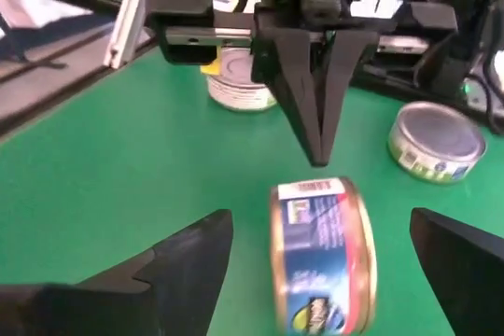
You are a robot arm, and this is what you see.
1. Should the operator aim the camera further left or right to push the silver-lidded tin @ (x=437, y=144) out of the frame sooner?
Left
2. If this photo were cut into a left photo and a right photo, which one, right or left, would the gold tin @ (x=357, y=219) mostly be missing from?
Left
